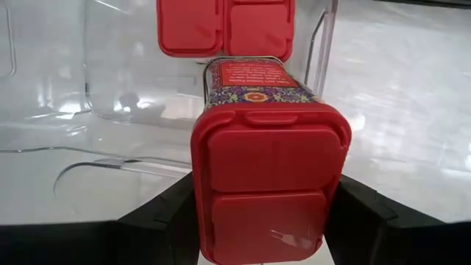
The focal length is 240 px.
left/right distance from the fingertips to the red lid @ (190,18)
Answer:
4.4 cm to the left
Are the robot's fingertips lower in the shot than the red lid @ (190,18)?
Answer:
yes
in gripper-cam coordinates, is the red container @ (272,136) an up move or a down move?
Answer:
up
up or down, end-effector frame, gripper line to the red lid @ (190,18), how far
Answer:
7.3 cm up
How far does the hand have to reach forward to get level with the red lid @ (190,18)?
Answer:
about 8.9 cm
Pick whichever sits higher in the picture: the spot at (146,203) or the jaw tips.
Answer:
the jaw tips
